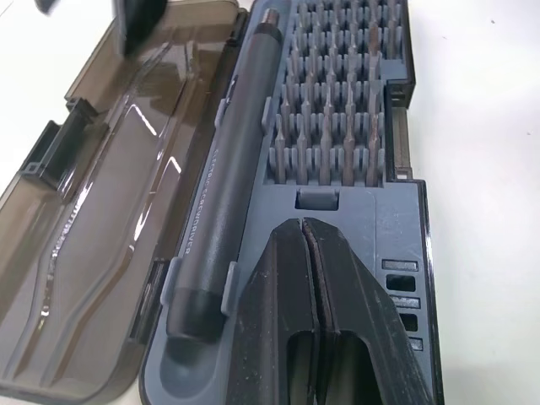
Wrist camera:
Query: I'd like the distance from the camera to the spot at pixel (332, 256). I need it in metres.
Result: 0.072
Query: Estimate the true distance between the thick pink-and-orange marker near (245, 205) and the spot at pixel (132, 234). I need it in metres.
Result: Not found
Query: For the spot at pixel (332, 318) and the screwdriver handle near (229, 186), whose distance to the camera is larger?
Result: screwdriver handle near (229, 186)
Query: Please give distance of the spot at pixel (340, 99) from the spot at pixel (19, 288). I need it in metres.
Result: 0.148
